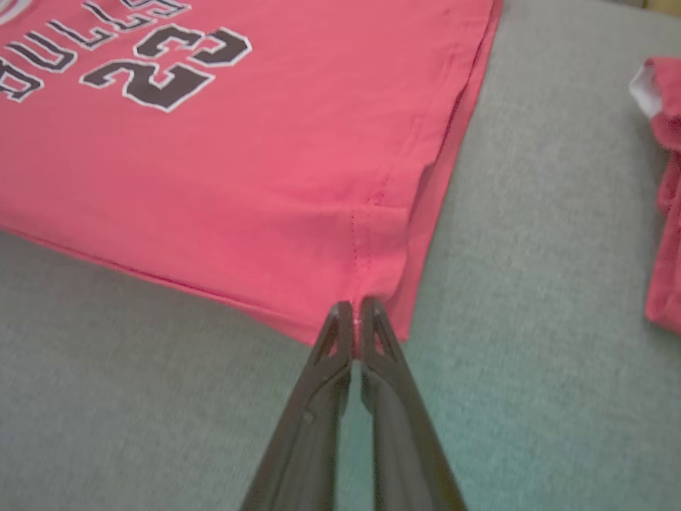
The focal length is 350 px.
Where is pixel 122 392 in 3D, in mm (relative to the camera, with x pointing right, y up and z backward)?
(-100, -62, -157)

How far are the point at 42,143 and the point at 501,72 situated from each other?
0.861 feet

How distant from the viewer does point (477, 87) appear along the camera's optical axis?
206 millimetres

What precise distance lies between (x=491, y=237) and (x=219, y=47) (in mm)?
203

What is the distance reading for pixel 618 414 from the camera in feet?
0.42

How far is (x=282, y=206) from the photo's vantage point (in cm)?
15.1

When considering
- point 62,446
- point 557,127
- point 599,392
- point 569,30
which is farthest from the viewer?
point 569,30

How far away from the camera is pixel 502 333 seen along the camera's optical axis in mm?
145

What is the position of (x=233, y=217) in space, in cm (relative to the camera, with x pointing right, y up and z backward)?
(-4.6, 1.6, -15.5)

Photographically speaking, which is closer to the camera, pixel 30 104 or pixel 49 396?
pixel 49 396

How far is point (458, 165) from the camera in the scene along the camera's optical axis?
0.18 metres

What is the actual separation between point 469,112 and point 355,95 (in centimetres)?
6.4

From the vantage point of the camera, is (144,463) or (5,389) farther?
(5,389)

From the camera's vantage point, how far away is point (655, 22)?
0.818 ft

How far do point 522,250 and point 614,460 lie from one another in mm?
92

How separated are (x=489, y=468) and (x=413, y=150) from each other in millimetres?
140

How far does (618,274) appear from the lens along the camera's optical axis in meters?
0.15

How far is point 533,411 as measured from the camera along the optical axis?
0.13 metres

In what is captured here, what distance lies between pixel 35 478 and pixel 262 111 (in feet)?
0.69

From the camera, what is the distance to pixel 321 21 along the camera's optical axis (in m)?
0.24

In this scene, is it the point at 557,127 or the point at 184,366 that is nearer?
the point at 184,366

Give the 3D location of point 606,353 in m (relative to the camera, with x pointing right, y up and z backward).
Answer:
(0.110, -0.041, -0.137)

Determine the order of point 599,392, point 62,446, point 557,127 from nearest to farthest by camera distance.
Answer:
1. point 599,392
2. point 62,446
3. point 557,127
